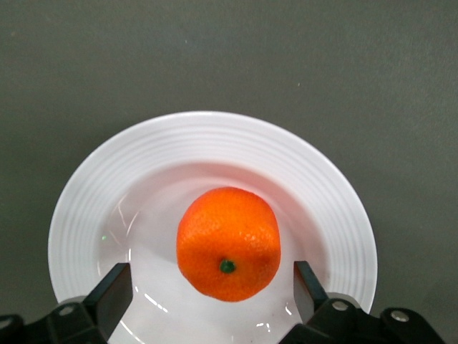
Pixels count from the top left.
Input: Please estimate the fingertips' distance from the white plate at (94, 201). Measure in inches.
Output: About 3.7 inches
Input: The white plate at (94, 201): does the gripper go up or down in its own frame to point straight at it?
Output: Up
